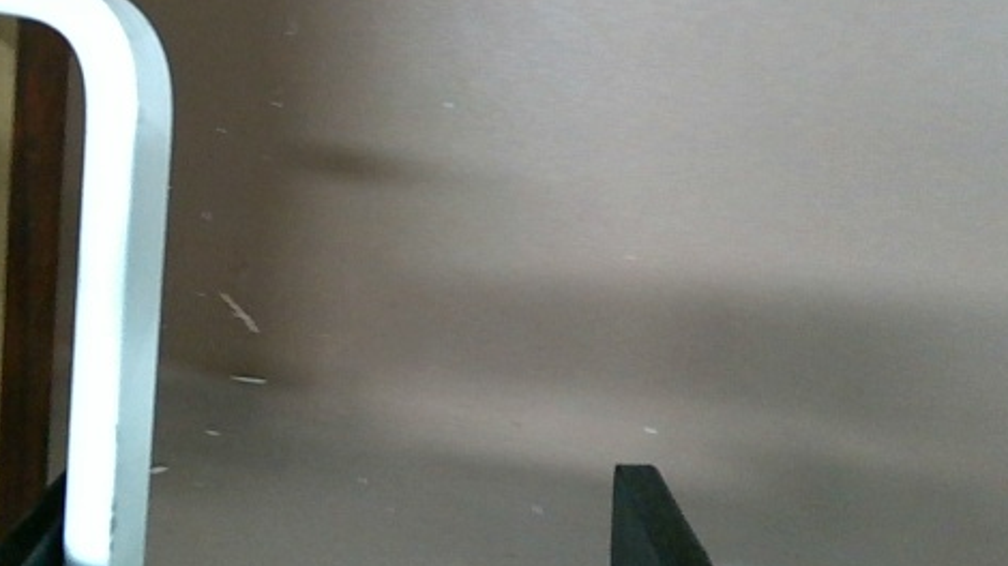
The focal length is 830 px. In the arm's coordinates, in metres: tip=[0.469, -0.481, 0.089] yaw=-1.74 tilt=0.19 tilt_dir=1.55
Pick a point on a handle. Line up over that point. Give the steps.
Handle: pixel (119, 294)
Going straight down, the gripper lands at: (449, 337)
Offset right in the image ≈ -0.018 m
Offset up in the image ≈ 0.054 m
Image right, in the arm's axes = (cos(yaw), sin(yaw)) = (cos(-1.74), sin(-1.74)) = (-0.168, -0.986)
Image up, in the arm's axes = (-sin(yaw), cos(yaw)) = (0.986, -0.168)
Move = offset right · image right + offset up · image up = -0.018 · (-0.168, -0.986) + 0.054 · (0.986, -0.168) = (0.056, 0.009) m
Goal = tip + move = (0.469, -0.481) + (0.056, 0.009) = (0.525, -0.472) m
Distance to move = √(0.056² + 0.009²) = 0.057 m
Lined up before moving (within 0.02 m)? 0.057 ≥ 0.02, so no
